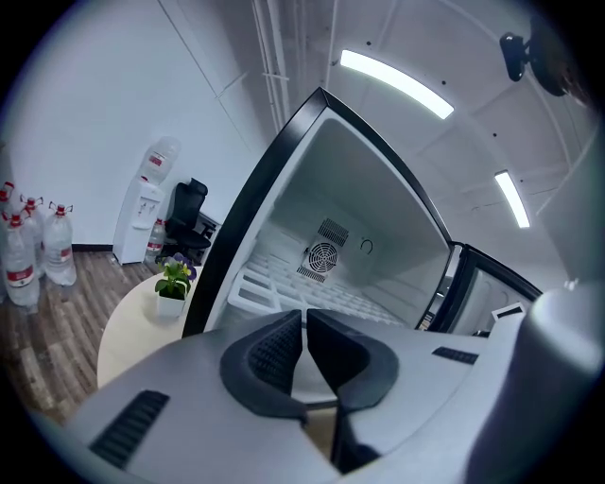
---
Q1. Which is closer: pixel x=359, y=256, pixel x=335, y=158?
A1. Pixel x=335, y=158

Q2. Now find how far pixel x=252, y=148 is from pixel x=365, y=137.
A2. 301.1 cm

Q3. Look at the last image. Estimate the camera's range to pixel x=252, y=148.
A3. 240.7 cm

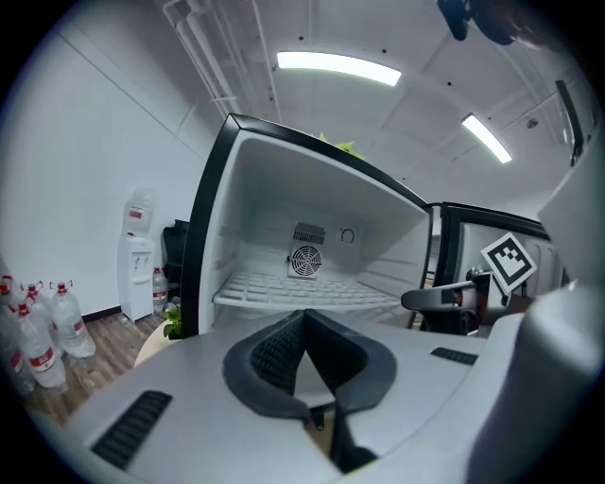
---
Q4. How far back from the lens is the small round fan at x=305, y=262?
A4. 36.9 cm

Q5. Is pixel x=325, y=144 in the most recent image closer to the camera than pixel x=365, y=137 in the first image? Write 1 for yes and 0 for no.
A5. 0

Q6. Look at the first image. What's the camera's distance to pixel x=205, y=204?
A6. 207.8 cm

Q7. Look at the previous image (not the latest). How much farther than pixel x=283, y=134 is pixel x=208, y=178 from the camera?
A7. 175.5 cm

